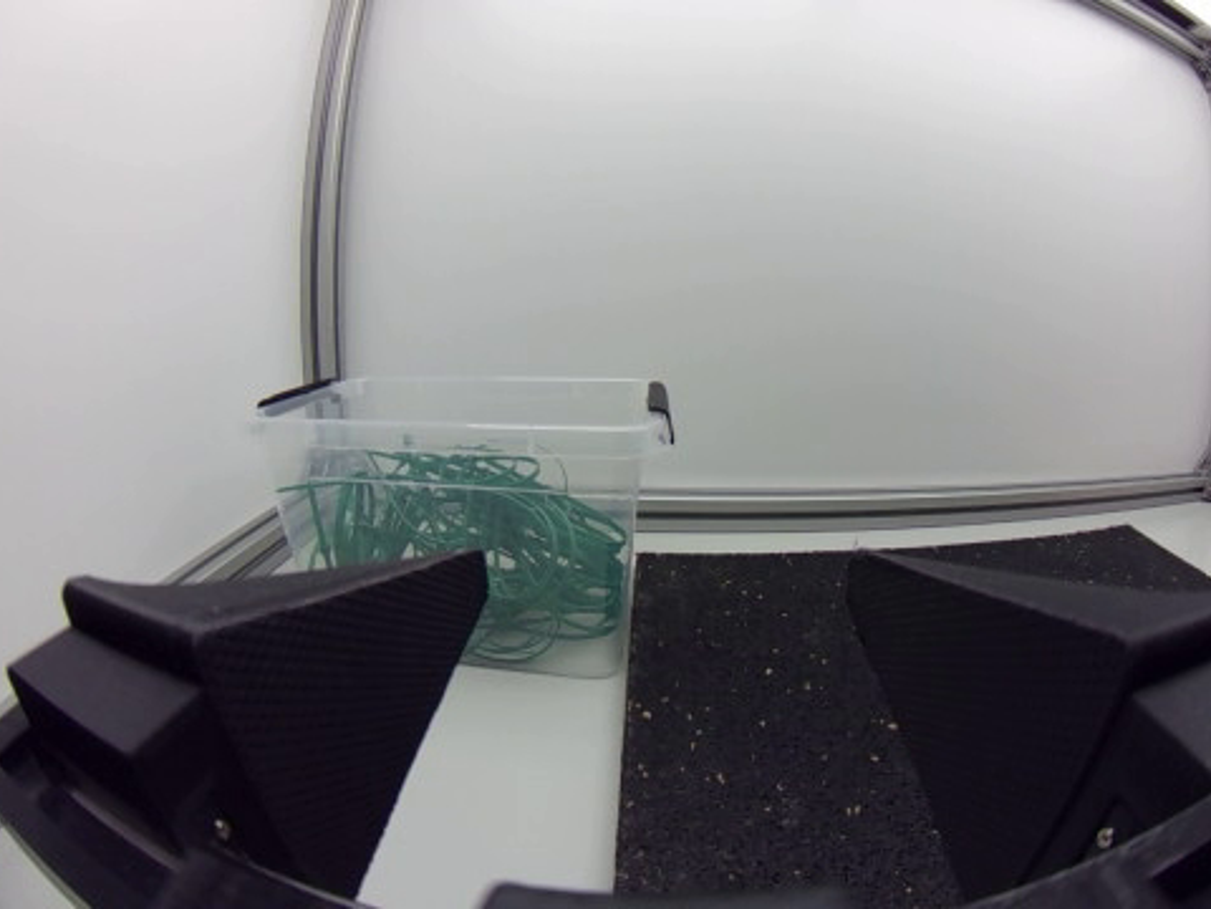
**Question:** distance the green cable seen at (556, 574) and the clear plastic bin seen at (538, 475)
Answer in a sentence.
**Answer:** The straight-line distance between the green cable seen at (556, 574) and the clear plastic bin seen at (538, 475) is 6.6 centimetres.

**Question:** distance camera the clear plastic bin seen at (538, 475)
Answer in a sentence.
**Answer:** Seen from the camera, the clear plastic bin seen at (538, 475) lies at a depth of 30.2 centimetres.

